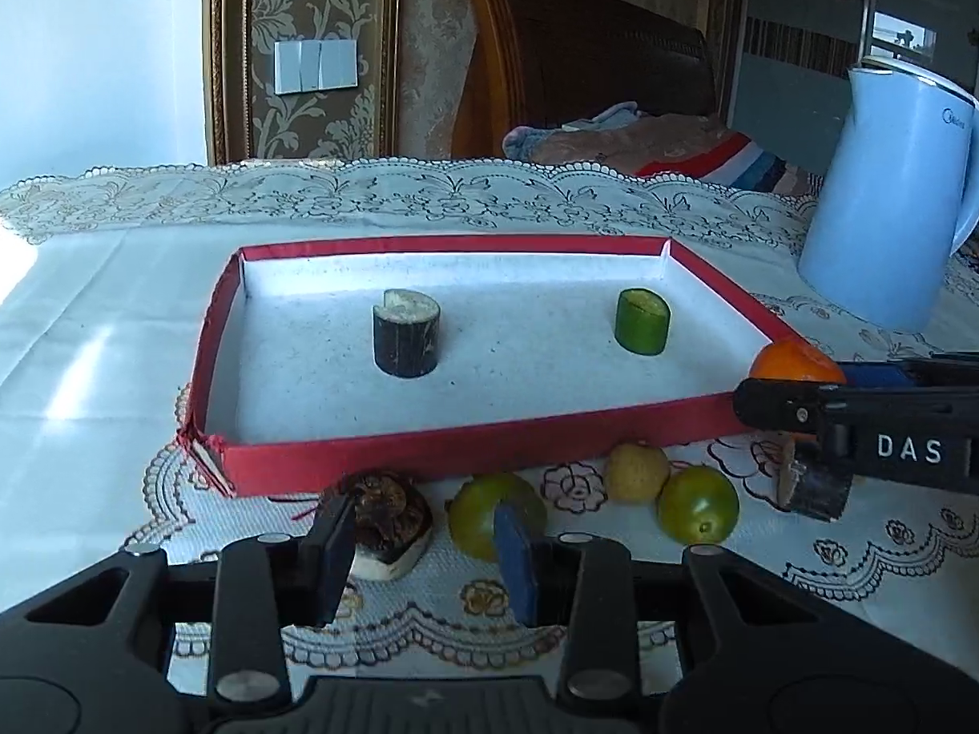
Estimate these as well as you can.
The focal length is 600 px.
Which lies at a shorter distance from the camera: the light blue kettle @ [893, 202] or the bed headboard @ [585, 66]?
Looks like the light blue kettle.
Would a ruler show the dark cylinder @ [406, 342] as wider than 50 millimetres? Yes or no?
No
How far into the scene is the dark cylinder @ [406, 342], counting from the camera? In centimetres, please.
29.3 centimetres, roughly.
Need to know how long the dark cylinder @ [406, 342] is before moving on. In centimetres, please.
Probably 4.6 centimetres.
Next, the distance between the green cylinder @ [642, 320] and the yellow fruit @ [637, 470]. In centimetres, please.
About 12.6 centimetres, straight-line.
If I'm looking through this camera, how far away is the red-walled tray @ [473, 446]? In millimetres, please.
About 228 millimetres.
